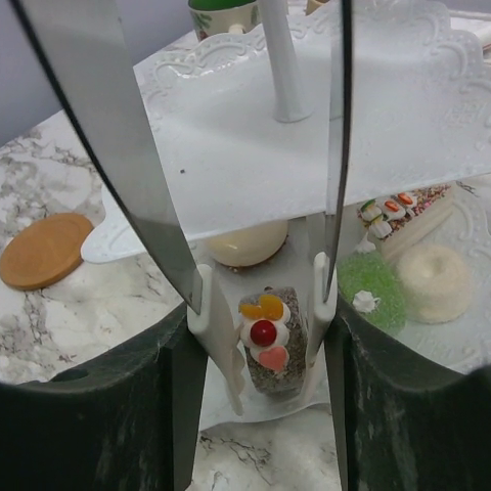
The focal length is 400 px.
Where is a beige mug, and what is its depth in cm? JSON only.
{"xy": [240, 19], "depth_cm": 41.8}
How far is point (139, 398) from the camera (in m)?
0.07
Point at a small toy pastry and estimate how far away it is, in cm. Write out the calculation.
Location: (434, 275)
Endpoints: (426, 244), (446, 321)
Apparent size = √((446 - 426)² + (321 - 244)²) = 80 px
True size ≈ 5.4 cm
Depth = focal length × true size / apparent size = 400 × 5.4 / 80 = 27.0 cm
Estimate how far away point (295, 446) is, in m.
0.23
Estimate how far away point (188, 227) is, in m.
0.18
